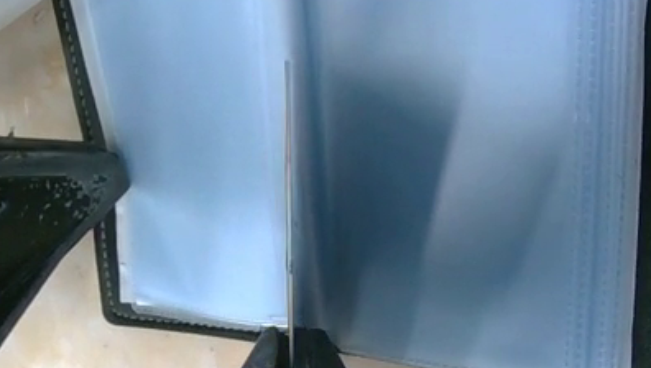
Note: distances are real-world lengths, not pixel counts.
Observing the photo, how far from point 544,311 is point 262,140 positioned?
0.246 feet

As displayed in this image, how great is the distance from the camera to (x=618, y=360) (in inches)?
5.58

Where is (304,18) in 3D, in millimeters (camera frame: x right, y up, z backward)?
(-5, 37, -164)

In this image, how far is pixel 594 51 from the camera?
13.4cm

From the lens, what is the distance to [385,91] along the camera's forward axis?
0.158m

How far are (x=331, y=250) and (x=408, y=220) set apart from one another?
0.075 ft

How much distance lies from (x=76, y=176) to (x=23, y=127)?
54mm

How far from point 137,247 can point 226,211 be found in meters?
0.034

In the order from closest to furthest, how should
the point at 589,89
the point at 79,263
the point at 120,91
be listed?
1. the point at 589,89
2. the point at 120,91
3. the point at 79,263

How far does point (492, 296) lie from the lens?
15.2 cm

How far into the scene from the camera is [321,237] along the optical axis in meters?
0.172

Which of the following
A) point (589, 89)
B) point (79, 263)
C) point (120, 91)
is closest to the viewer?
point (589, 89)

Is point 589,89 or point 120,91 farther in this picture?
point 120,91

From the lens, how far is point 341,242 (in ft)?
0.561

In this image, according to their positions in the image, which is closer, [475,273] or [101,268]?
[475,273]

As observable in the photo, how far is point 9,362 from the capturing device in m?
0.244

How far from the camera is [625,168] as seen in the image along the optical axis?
0.446 ft

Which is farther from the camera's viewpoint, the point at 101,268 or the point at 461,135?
the point at 101,268

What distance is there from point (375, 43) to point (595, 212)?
0.058 m

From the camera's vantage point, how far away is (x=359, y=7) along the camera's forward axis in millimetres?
157

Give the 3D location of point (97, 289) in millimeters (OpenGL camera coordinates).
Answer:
(-71, -33, -218)

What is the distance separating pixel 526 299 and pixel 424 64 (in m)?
0.054

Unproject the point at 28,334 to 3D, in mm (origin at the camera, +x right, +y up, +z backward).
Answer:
(-101, -51, -236)
